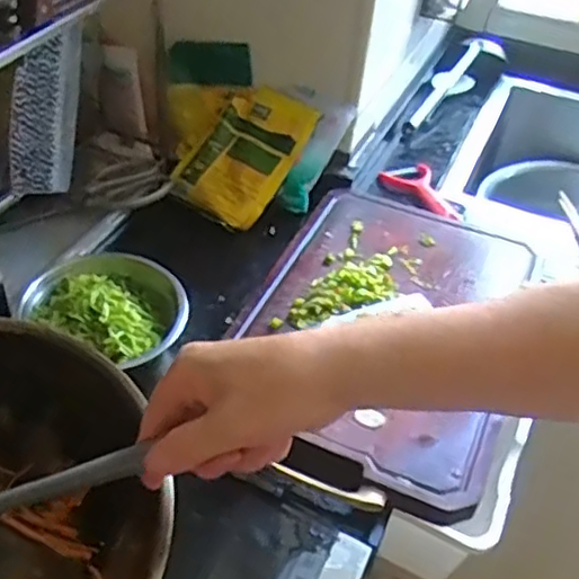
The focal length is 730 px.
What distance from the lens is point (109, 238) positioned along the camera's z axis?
0.86m

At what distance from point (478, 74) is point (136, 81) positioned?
621 mm

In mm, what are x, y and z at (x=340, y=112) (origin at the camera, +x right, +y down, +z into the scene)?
(61, -213, 875)

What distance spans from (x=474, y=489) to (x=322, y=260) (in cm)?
30.1

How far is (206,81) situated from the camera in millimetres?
966

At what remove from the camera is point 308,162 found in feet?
2.92

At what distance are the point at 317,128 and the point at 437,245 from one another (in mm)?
197

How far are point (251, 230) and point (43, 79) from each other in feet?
1.05

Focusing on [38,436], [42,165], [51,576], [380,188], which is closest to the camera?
[51,576]

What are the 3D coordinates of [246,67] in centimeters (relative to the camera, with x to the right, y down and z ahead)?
(-5.7, -29.0, 94.0)

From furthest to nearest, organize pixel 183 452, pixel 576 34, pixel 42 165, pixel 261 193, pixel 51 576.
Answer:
pixel 576 34 → pixel 261 193 → pixel 42 165 → pixel 51 576 → pixel 183 452

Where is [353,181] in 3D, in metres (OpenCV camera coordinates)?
(0.082, -0.140, 0.949)

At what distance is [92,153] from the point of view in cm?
93.6

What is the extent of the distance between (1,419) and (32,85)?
0.31m

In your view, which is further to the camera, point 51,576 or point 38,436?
point 38,436

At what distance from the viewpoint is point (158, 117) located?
91.6 centimetres

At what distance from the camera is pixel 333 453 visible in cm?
62.6

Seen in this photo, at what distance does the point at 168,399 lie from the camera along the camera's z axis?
0.40 metres

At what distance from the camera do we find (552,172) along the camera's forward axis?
1.23 m

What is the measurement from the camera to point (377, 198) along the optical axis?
3.045ft

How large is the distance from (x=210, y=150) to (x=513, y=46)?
2.318 ft

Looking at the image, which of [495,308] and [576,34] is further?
[576,34]

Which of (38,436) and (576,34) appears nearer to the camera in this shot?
(38,436)
